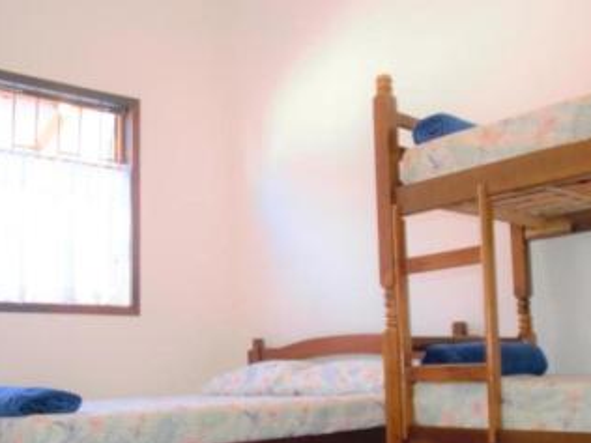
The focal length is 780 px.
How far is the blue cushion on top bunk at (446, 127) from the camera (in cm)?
263.5
